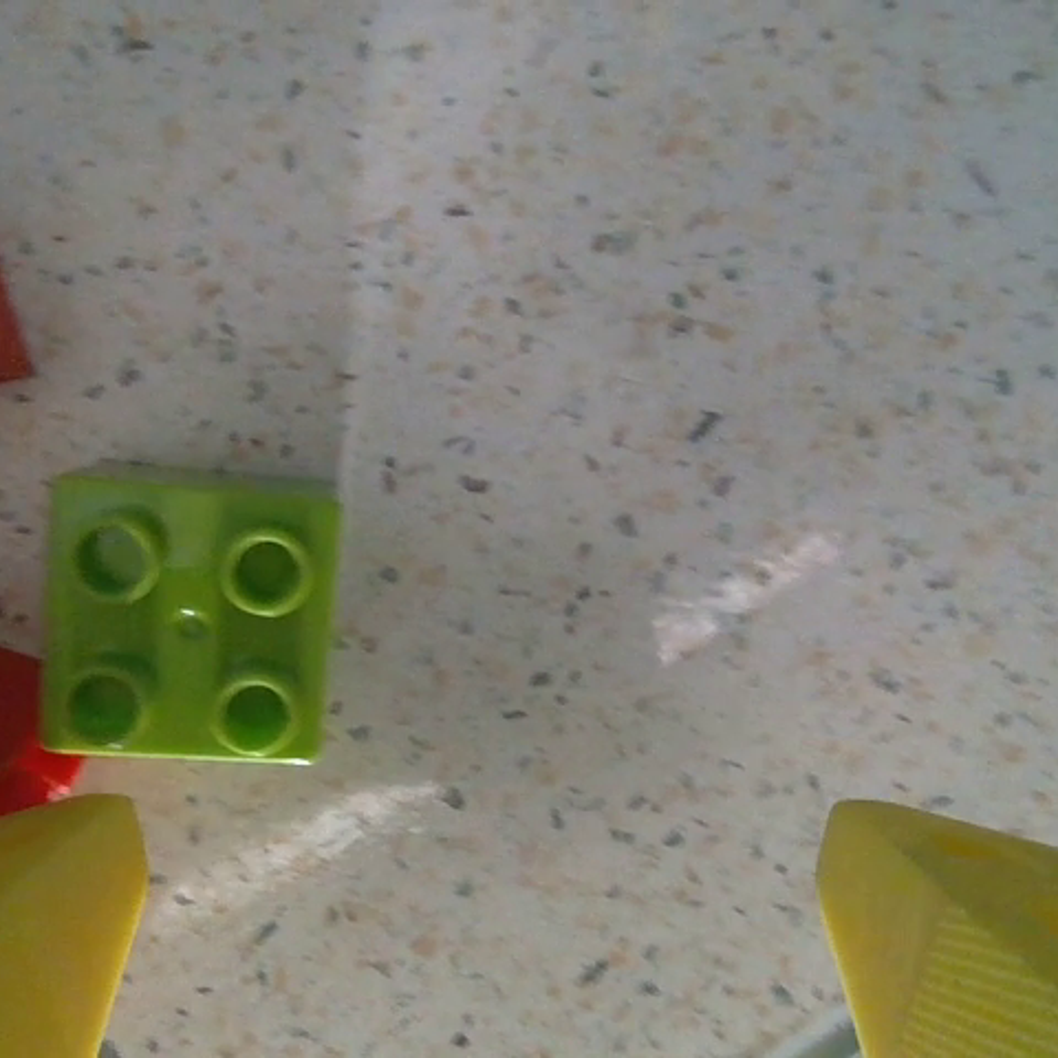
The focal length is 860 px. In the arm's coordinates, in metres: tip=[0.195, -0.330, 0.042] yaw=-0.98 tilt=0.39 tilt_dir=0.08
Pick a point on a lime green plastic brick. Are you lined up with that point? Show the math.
Lime green plastic brick: at (192, 620)
Spot straight below the gripper: (437, 738)
Gap right in the image ≈ -0.031 m
Gap up in the image ≈ 0.023 m
Image right, in the arm's axes = (cos(yaw), sin(yaw)) = (cos(-0.98), sin(-0.98)) = (0.557, -0.830)
Image up, in the arm's axes = (-sin(yaw), cos(yaw)) = (0.830, 0.557)
Move = gap right · image right + gap up · image up = -0.031 · (0.557, -0.830) + 0.023 · (0.830, 0.557) = (0.002, 0.039) m
Goal = tip + move = (0.195, -0.330) + (0.002, 0.039) = (0.197, -0.291) m
Length of the move = √(0.002² + 0.039²) = 0.039 m
Lined up (within 0.02 m)? 0.039 ≥ 0.02, so no
